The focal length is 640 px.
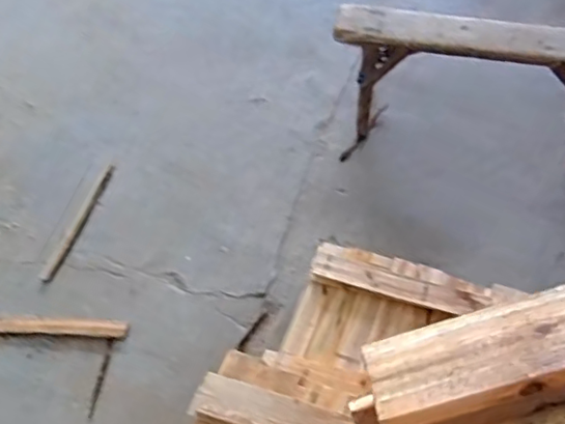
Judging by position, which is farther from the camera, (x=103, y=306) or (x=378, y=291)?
(x=103, y=306)

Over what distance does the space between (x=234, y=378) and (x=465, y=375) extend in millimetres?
817

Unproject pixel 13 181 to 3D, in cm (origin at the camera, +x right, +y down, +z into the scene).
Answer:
(-103.5, -11.7, 249.8)

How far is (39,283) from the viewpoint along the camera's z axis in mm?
2264

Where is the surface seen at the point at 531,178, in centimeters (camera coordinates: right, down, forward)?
(90.4, -12.1, 228.6)

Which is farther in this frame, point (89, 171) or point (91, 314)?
point (89, 171)

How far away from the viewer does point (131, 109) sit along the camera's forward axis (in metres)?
2.631

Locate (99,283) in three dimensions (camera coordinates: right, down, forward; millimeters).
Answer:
(-640, 250, 2253)

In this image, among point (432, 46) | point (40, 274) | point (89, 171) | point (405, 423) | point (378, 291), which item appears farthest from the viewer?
point (89, 171)

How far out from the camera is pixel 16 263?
90.93 inches

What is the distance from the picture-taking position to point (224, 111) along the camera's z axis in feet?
8.465

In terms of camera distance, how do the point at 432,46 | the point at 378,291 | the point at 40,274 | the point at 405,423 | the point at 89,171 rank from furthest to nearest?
the point at 89,171 > the point at 40,274 > the point at 432,46 > the point at 378,291 > the point at 405,423

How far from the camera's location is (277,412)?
3.674 ft

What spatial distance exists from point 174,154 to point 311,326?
1.047 meters

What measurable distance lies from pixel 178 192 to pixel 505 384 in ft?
6.998

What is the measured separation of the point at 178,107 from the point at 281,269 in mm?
837

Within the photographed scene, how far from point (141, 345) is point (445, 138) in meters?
1.338

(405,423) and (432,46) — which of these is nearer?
(405,423)

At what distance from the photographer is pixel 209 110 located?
2.591 meters

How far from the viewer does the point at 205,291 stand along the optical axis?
2189mm

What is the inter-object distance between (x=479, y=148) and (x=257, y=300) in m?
1.010

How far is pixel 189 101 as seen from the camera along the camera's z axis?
262.6 centimetres

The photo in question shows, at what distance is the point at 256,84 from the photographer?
8.574 feet
